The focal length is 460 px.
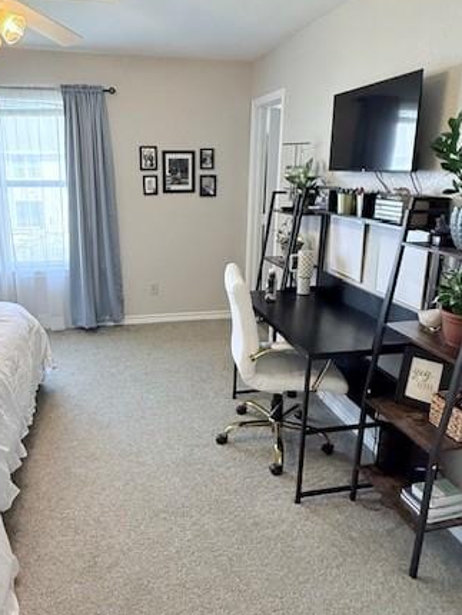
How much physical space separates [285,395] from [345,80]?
209cm

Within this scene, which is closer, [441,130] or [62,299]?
[441,130]

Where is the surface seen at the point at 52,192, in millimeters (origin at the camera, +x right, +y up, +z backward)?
(-1637, 1056, -3992)

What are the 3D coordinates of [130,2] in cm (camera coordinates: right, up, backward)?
(-60, 185, -261)

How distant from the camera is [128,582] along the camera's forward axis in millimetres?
1794

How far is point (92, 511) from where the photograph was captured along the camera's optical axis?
7.02 feet

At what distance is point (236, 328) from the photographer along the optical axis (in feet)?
8.06

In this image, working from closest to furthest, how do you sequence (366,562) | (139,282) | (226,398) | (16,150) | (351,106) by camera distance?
(366,562) < (351,106) < (226,398) < (16,150) < (139,282)

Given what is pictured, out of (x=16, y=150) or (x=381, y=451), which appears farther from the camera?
(x=16, y=150)

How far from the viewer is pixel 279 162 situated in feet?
12.5

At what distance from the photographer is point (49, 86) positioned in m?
3.74

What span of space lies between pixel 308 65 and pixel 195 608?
10.6 feet

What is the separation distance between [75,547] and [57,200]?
9.95 feet

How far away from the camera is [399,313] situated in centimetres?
249

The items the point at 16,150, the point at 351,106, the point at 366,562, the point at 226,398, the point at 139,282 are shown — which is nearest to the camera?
the point at 366,562

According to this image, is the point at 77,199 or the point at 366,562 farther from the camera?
the point at 77,199

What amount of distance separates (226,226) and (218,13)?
208cm

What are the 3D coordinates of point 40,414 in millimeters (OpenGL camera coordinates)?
(-1235, -686, -2906)

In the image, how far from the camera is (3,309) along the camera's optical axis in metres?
2.80

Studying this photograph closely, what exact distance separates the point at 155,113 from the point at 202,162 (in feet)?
2.07

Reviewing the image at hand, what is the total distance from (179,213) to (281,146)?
4.06ft

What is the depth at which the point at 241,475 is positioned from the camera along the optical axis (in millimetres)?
2451

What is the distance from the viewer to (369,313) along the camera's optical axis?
8.92ft
